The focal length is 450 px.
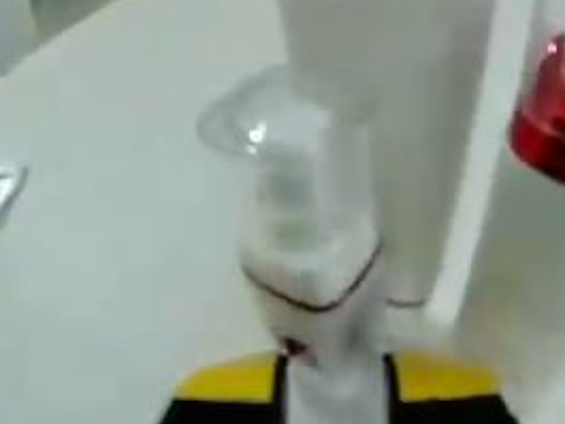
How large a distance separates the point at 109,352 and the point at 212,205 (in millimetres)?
94

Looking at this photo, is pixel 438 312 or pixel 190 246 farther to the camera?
pixel 190 246

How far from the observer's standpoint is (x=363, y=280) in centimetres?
9.6

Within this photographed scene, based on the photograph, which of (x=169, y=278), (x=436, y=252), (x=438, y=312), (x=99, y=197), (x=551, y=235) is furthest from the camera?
(x=99, y=197)

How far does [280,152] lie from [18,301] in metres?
0.21

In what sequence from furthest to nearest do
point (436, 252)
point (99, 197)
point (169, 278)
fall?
point (99, 197) → point (169, 278) → point (436, 252)

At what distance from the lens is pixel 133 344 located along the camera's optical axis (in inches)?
7.30

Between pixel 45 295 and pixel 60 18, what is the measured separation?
10.679 feet

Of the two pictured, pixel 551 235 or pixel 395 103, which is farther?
pixel 395 103

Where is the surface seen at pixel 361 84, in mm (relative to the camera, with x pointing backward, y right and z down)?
(-89, 16, -27)

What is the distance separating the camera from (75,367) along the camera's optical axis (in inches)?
7.09

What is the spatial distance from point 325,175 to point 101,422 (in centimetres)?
15.2

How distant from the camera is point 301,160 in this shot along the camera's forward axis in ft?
0.24

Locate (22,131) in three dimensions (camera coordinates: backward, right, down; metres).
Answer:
(-0.329, -0.223, -0.061)

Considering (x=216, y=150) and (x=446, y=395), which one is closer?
(x=446, y=395)

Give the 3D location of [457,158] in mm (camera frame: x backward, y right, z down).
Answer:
(-101, 42, -12)

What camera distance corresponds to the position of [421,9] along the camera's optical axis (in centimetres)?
7.2

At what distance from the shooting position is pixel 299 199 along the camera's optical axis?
0.08 meters

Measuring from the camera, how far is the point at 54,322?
198 mm

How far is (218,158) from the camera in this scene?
26.2 centimetres

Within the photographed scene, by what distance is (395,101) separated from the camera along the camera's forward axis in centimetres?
8.8

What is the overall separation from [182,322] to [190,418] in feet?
0.36

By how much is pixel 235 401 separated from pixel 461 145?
0.08 meters
